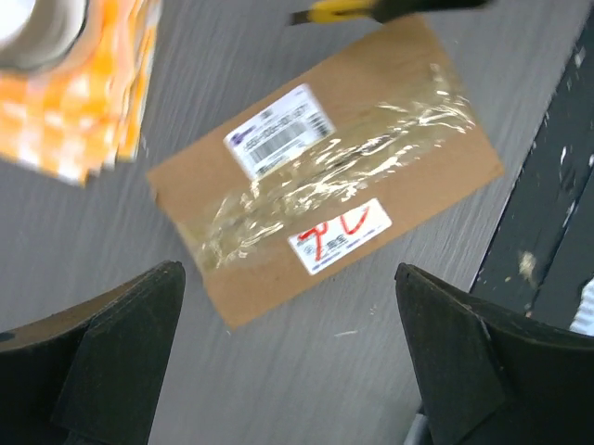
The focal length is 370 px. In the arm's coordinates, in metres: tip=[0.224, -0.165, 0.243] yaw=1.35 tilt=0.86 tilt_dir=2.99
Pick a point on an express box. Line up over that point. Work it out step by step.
Express box: at (389, 102)
Going straight down, the gripper lands at: (306, 243)
Error right in the image ≈ 0.064 m
Error up in the image ≈ 0.109 m
Image right, in the arm's axes = (cos(yaw), sin(yaw)) = (cos(1.35), sin(1.35)) = (0.219, 0.976)
Image up, in the arm's axes = (-sin(yaw), cos(yaw)) = (-0.976, 0.219)
Move = error right × image right + error up × image up = 0.064 × (0.219, 0.976) + 0.109 × (-0.976, 0.219) = (-0.092, 0.086) m
New position = tip + move = (0.224, -0.165) + (-0.092, 0.086) = (0.132, -0.079) m
Distance to move = √((-0.092)² + 0.086²) = 0.126 m
Lined up to begin with (within 0.02 m)? 0.126 ≥ 0.02, so no
